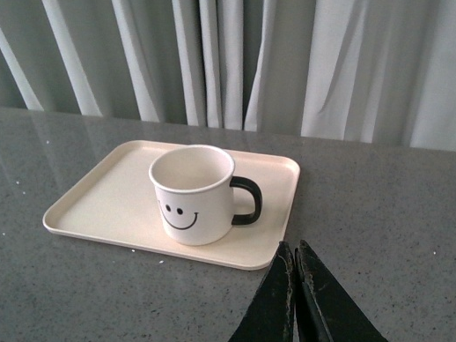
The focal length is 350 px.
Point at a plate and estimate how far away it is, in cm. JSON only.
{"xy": [111, 208], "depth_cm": 46.4}
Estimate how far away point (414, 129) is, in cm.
58.5
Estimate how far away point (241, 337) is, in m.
0.064
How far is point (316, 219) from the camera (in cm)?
45.0
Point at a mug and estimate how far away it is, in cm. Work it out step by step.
Pixel: (193, 179)
Endpoints: (191, 146), (221, 237)
Size in pixels = √((221 - 191)² + (237 - 146)²) = 96 px
Actual size ≈ 11.4 cm
Depth = focal length × actual size / size in pixels = 350 × 11.4 / 96 = 41.6 cm
